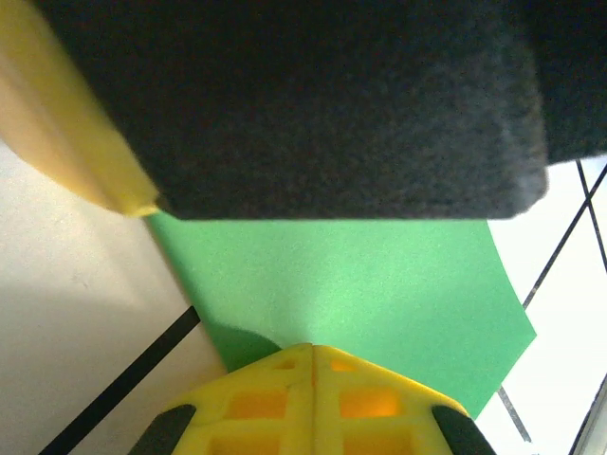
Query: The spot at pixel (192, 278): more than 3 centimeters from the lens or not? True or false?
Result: true
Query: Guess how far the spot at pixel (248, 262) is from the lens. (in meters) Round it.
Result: Around 0.08 meters.
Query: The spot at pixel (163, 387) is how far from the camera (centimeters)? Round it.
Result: That's 8 centimeters.
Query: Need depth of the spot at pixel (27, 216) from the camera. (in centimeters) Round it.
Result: That's 6 centimeters.
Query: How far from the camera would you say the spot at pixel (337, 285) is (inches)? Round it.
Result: 4 inches or so.
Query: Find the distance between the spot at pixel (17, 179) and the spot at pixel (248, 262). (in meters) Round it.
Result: ~0.04 meters
